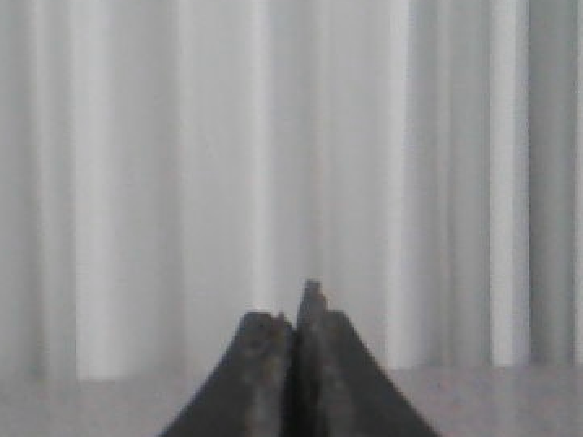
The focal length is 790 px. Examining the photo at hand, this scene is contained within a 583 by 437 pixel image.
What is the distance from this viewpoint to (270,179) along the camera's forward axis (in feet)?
2.533

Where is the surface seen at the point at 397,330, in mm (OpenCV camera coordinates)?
(105, 111, 798)

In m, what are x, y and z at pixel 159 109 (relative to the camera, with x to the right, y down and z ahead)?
(-0.128, -0.106, 0.770)

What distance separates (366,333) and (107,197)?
0.290m

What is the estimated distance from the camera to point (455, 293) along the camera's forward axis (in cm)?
81.2

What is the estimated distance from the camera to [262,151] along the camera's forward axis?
0.768 m

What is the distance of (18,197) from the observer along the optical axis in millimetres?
778

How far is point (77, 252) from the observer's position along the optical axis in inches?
30.42

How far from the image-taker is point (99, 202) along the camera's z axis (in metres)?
0.761

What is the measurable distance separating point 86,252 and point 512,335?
1.401ft

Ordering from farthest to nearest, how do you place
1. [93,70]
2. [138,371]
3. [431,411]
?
[138,371] → [93,70] → [431,411]

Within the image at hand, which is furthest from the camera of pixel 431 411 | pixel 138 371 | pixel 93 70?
pixel 138 371

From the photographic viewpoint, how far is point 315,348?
10.8 cm

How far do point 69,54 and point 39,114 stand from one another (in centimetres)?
6.7

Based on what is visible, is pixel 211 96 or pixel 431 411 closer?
pixel 431 411

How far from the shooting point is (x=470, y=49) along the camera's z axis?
30.55 inches

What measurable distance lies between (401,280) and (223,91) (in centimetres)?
25.4

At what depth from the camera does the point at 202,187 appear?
77.9cm

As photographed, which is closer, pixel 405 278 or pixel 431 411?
pixel 431 411

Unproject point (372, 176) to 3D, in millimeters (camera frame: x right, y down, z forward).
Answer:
(80, -42, 786)

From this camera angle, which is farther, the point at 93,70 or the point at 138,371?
the point at 138,371

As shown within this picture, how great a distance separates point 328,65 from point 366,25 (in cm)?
5.3

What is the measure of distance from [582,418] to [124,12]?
539 millimetres
